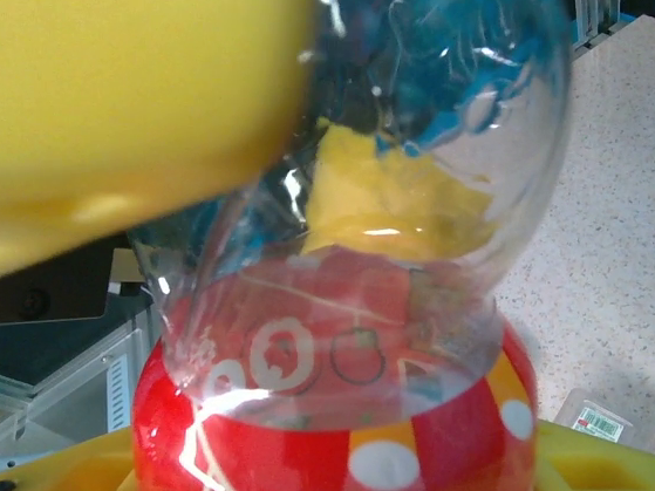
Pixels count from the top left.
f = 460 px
- Relative to the spot at (575, 314), how far back does the spot at (75, 362) sit?
- Depth-wise, the spot at (75, 362) exceeds the spot at (575, 314) by 12.1 inches.
- Out of the spot at (311, 365) and the spot at (570, 285), which is closer in?
- Depth-wise, of the spot at (311, 365) and the spot at (570, 285), the nearer is the spot at (311, 365).
- Depth-wise, the spot at (66, 482) or the spot at (650, 11): which comes first?
- Weighing the spot at (66, 482) against the spot at (650, 11) for camera distance, the nearer is the spot at (66, 482).
- What is the depth value of the spot at (552, 224)?
- From the look of it, the spot at (552, 224) is 18.5 inches from the camera.
